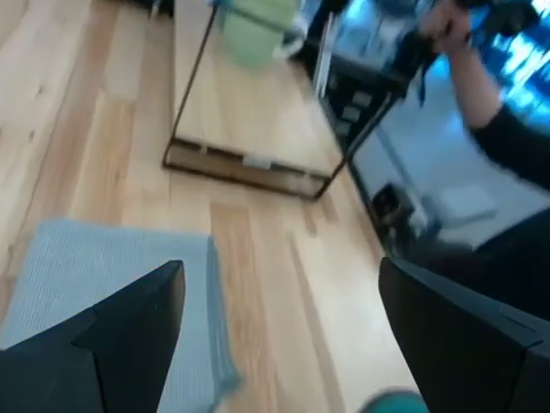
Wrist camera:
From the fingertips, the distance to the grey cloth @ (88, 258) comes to 213 millimetres.
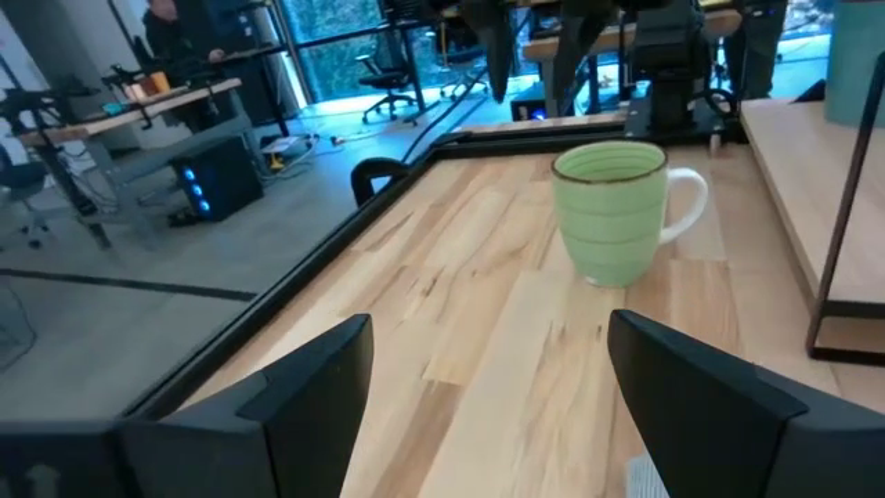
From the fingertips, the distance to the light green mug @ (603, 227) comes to 254 millimetres.
